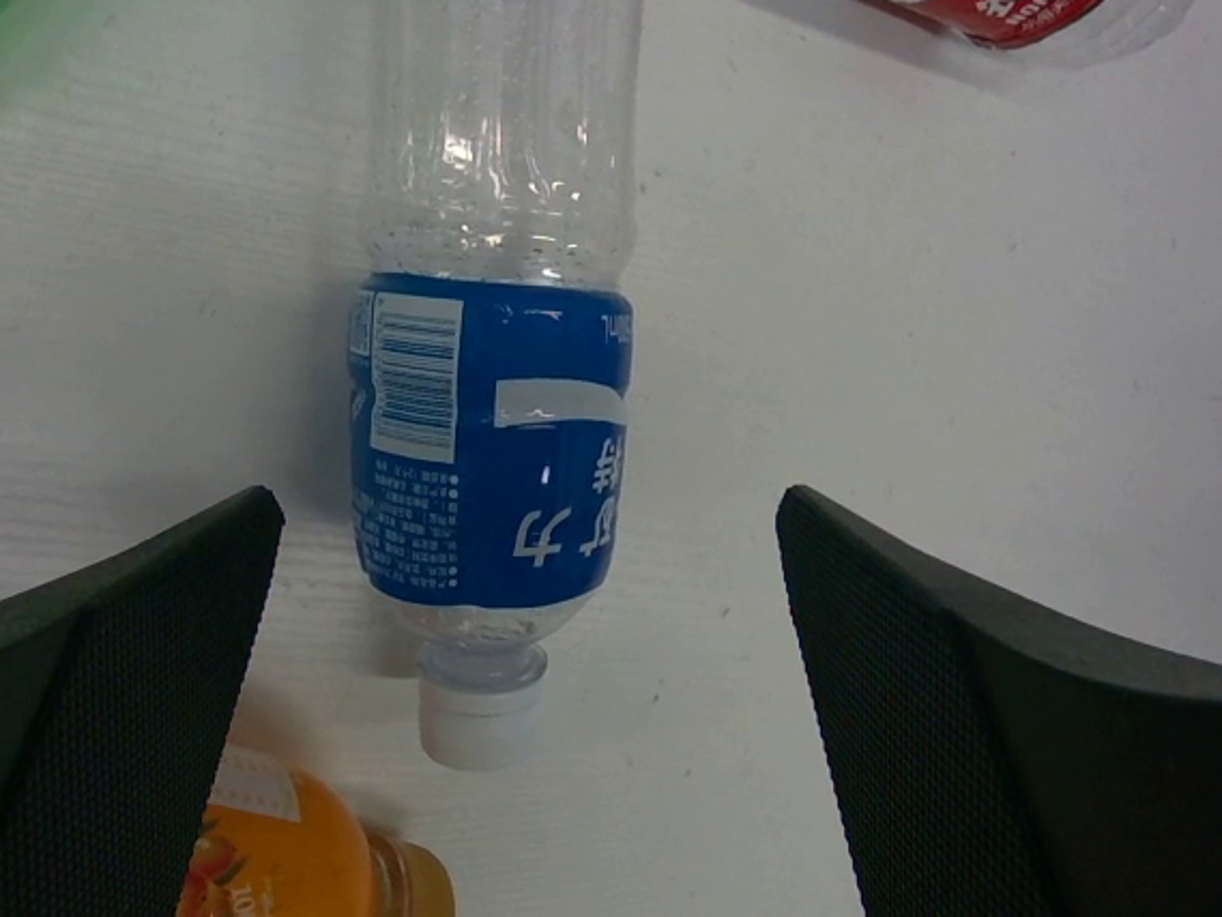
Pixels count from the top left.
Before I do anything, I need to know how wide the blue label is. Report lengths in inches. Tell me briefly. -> Probably around 2.4in.
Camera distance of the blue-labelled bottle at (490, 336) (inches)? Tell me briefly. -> Roughly 6.6in from the viewpoint.
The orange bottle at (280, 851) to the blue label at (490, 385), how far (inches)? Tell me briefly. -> My estimate is 4.1in.
